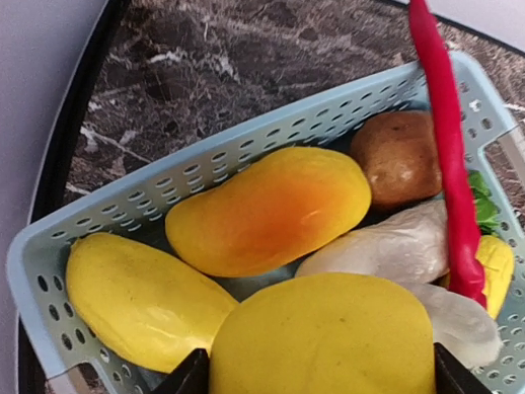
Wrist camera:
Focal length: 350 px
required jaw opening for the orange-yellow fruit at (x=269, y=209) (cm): 5.7
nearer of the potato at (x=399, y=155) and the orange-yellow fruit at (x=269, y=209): orange-yellow fruit
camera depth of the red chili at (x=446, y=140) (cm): 18.0
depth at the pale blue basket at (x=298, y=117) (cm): 17.2
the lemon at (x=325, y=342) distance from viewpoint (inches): 3.0
